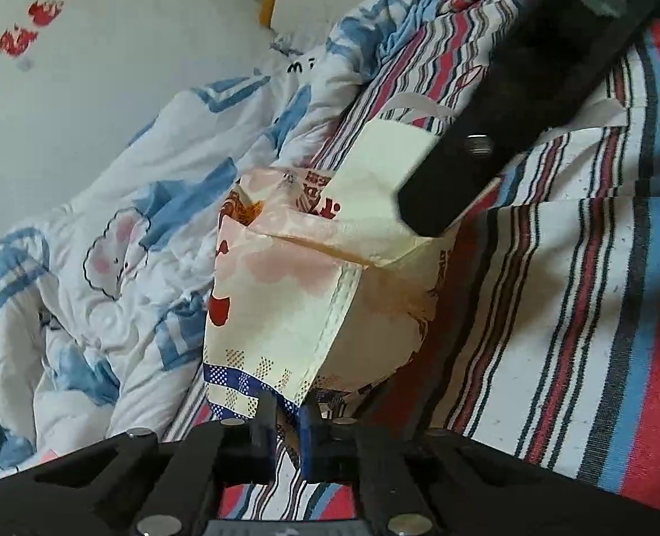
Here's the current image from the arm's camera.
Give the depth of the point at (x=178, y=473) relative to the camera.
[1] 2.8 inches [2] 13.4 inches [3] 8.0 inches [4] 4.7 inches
[1] 2.8 inches
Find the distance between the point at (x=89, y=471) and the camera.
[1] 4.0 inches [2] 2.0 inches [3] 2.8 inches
[3] 2.8 inches
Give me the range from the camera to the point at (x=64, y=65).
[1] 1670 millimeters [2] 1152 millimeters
[2] 1152 millimeters
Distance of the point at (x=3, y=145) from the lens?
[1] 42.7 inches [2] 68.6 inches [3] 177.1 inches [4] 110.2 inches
[1] 42.7 inches
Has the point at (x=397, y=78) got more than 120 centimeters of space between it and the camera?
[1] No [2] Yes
[1] No
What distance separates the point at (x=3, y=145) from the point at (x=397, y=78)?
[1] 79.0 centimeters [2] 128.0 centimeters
[2] 128.0 centimeters
